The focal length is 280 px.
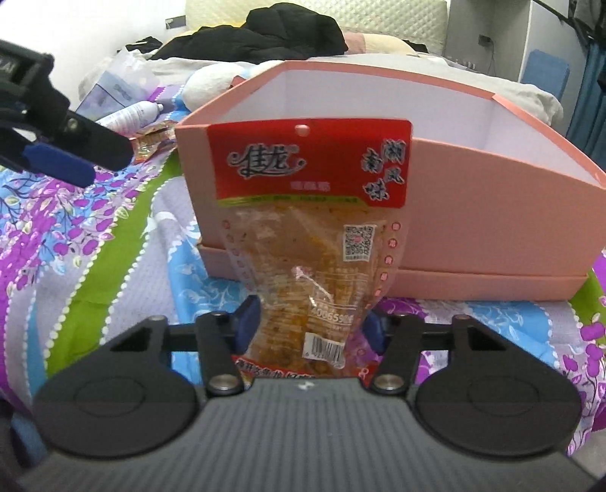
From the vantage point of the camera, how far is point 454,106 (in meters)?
0.360

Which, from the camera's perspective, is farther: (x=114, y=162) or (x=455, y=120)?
(x=455, y=120)

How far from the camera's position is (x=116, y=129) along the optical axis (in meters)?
0.415

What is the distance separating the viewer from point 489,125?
14.07 inches

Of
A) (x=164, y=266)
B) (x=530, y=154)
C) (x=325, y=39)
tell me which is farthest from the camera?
(x=325, y=39)

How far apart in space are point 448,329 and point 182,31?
231.7cm

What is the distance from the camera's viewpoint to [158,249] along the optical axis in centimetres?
22.7

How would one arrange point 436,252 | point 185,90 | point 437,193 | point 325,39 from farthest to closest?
1. point 325,39
2. point 185,90
3. point 436,252
4. point 437,193

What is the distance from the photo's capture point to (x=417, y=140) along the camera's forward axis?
11.8 cm

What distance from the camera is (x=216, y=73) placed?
0.411 m

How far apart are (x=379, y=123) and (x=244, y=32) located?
2.755ft

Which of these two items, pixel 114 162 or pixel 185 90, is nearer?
pixel 114 162

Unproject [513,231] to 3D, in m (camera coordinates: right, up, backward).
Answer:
(0.127, 0.002, -0.140)

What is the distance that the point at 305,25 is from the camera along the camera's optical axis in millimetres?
746

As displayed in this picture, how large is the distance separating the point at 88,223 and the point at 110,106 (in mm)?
333

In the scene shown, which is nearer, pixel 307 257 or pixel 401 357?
pixel 401 357

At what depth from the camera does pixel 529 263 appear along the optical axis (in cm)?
15.4

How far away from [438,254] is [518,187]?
0.213ft

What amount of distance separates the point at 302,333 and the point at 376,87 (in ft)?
1.213

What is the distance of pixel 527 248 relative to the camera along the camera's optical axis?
0.146m

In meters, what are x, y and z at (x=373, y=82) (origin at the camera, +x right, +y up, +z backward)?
(0.096, 0.222, -0.361)

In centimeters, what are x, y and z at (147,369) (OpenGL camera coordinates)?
(-3.9, -3.3, -5.5)

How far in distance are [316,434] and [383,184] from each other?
0.334ft
